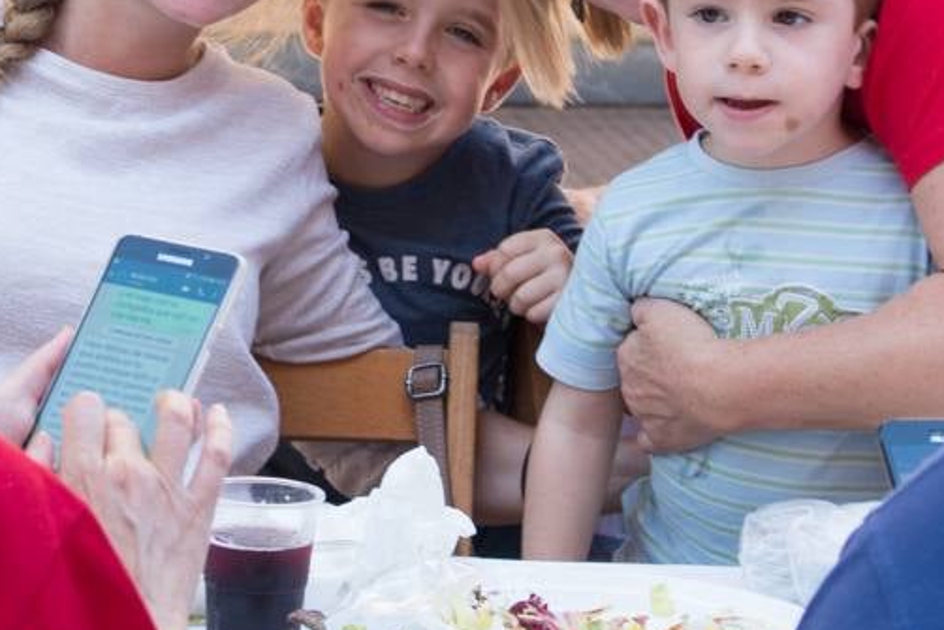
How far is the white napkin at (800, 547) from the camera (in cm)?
268.6
